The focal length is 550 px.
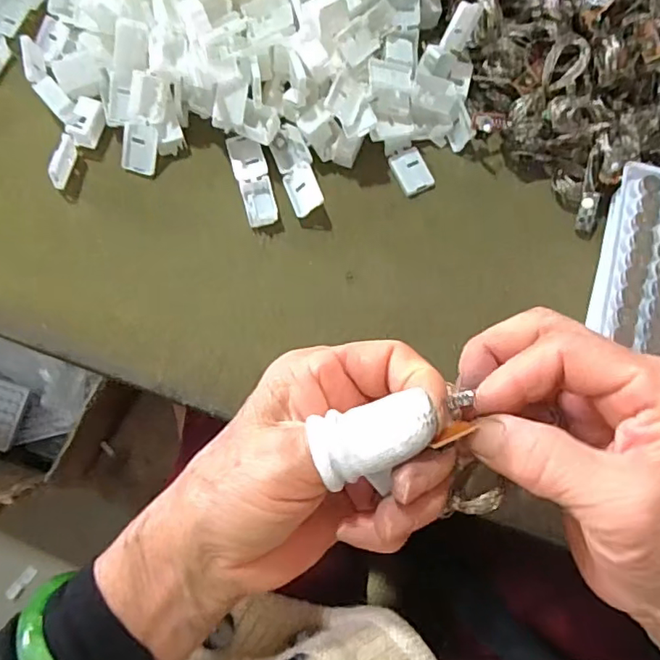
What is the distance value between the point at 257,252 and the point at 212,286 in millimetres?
33

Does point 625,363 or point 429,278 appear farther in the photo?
point 429,278

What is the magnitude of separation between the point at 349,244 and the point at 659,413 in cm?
19.2

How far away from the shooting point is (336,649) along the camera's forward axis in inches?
10.99

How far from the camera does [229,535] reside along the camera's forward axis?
7.66 inches

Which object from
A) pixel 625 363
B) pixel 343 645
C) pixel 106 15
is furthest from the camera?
pixel 106 15

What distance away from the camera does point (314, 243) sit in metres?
0.326

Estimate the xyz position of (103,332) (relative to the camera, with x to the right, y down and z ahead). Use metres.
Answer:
(-0.126, 0.001, 0.307)

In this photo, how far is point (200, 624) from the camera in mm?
224

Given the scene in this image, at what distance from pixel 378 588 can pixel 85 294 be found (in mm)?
307

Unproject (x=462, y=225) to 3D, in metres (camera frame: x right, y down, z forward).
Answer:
(0.080, -0.063, 0.335)

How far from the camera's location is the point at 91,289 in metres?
0.315

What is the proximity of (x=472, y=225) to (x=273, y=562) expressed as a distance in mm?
222

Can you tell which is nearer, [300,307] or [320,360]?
[320,360]

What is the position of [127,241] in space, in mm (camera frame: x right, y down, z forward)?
(-118, -51, 322)

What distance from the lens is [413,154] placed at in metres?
0.339

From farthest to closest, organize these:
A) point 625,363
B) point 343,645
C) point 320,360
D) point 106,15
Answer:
point 106,15 → point 343,645 → point 320,360 → point 625,363

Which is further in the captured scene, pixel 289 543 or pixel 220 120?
pixel 220 120

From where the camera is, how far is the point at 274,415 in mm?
208

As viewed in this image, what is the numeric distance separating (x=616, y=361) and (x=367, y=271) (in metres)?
0.161

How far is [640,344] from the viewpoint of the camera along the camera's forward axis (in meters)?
0.284

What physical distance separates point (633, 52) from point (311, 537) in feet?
1.059

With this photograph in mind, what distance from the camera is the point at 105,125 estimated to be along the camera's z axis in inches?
12.99
